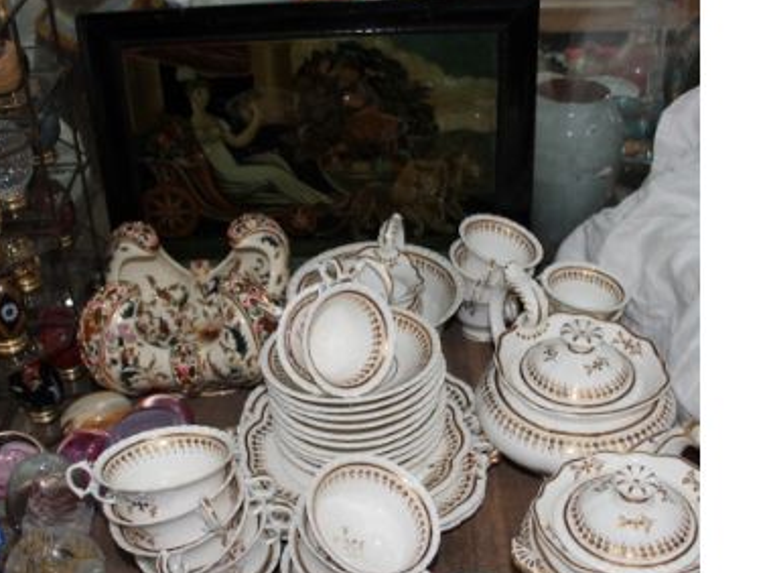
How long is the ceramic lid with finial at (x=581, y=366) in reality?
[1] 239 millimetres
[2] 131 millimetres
[2] 131 millimetres
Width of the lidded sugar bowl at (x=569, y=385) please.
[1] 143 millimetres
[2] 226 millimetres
[1] 143 millimetres
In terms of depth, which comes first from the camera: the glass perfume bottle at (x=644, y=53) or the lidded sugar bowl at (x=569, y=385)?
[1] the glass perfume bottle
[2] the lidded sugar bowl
[2] the lidded sugar bowl
